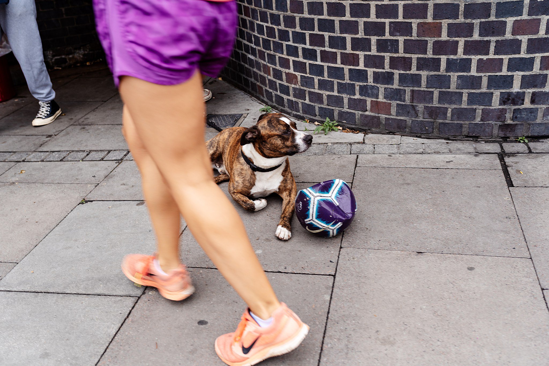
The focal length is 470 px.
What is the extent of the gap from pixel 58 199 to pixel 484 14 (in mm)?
3655

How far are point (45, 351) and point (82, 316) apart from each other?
0.85ft

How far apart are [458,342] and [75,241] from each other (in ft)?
8.17

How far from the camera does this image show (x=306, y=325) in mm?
2057

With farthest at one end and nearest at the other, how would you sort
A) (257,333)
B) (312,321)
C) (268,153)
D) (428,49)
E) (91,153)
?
1. (91,153)
2. (428,49)
3. (268,153)
4. (312,321)
5. (257,333)

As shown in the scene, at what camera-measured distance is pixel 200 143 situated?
6.30 feet

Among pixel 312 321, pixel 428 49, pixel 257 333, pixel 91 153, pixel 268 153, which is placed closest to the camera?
pixel 257 333

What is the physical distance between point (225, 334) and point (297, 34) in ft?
10.2

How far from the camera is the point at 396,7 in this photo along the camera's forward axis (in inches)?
150

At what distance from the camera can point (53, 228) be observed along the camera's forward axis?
3.46 m

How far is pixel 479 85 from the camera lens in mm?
3859

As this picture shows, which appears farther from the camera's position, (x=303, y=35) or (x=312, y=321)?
(x=303, y=35)

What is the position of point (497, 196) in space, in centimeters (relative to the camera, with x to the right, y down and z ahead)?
(153, 9, 326)

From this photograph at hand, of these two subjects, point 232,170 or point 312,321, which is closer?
point 312,321

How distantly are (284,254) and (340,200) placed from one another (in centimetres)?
49

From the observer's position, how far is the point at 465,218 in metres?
3.06

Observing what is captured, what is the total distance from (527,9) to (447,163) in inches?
49.8

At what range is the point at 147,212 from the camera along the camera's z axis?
3.49m

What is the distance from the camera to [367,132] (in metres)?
4.45

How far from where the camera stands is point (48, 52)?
25.5 feet

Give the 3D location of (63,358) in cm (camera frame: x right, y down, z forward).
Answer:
(-103, 85, 230)

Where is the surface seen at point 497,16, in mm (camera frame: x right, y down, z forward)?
(1680, -1254, 3568)

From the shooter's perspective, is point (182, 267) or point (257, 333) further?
point (182, 267)
